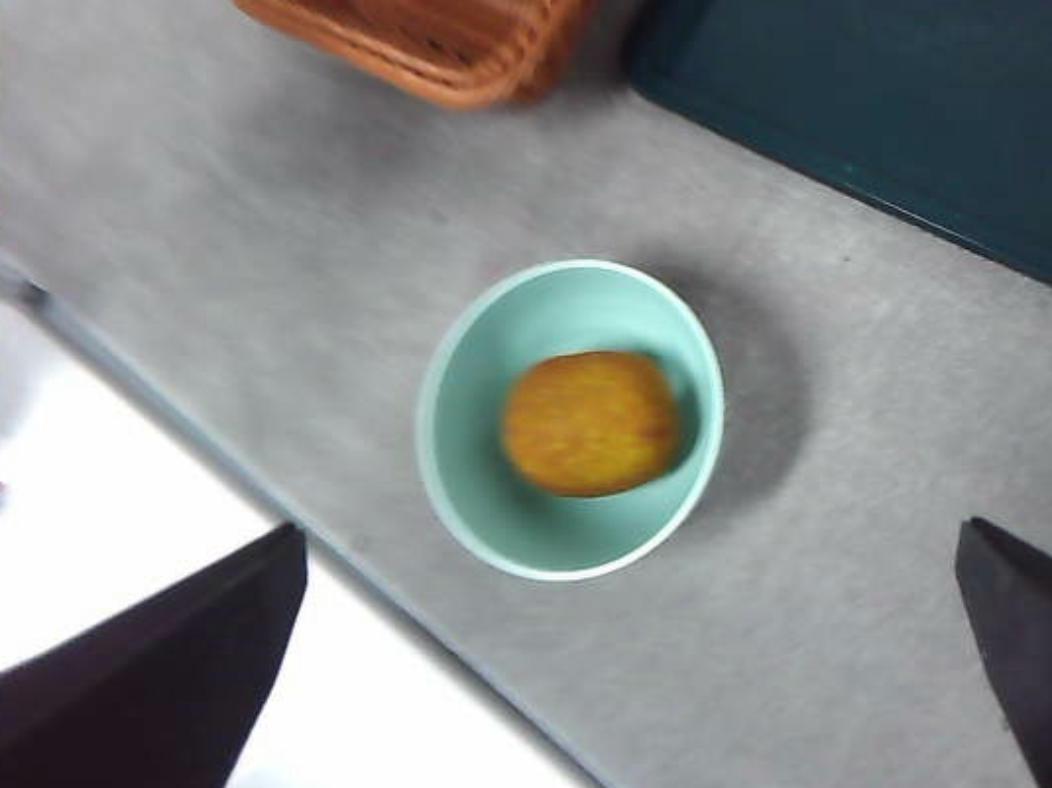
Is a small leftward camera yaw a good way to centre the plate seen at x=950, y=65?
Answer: No.
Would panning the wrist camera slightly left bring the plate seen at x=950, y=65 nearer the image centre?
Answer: No.
